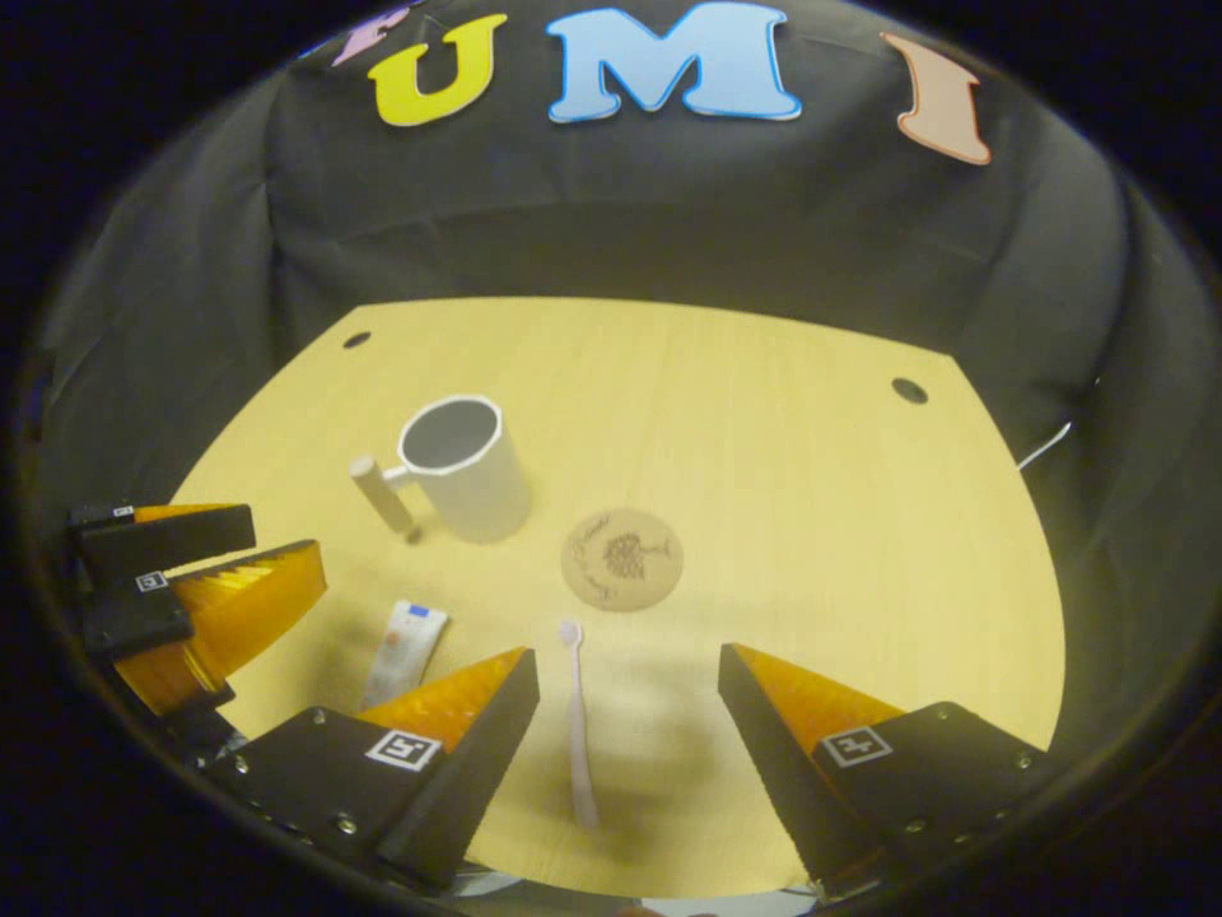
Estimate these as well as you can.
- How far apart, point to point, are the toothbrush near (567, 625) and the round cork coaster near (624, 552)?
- around 0.080 m
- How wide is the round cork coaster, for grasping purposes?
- around 0.095 m
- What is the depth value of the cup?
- around 0.289 m
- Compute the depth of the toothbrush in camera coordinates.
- around 0.276 m
